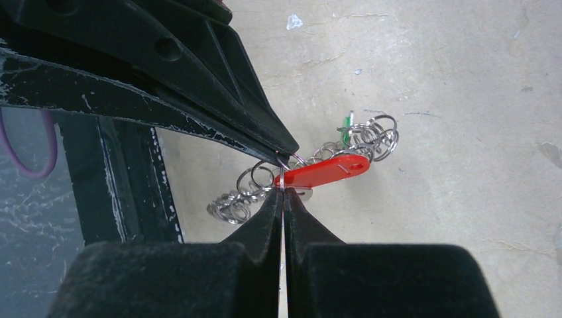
Q1. Tell me the distance between the camera and the surface at (x=135, y=118). In cm, please. A rough figure will do.
A1. 12

Q2. Looking from the camera, how much further away is the surface at (x=85, y=71) than the surface at (x=327, y=245), in cm? A rough figure will do.
A2. 7

Q3. What distance is there between the surface at (x=173, y=40) and the surface at (x=476, y=63), in cm? A rough figure will do.
A3. 28

Q4. what is distance of the surface at (x=242, y=163) to the camera
In cm, please. A rough figure will do.
A4. 30

Q5. What depth would a depth sensor at the camera report for the surface at (x=173, y=40), in cm? A rough figure will do.
A5. 11

Q6. Is the gap between the camera and the surface at (x=532, y=219) smaller than 20 cm? True or false?
A6. false

Q7. Can you tell how far the surface at (x=476, y=63) is from the camera, in cm? A rough figure will do.
A7. 27

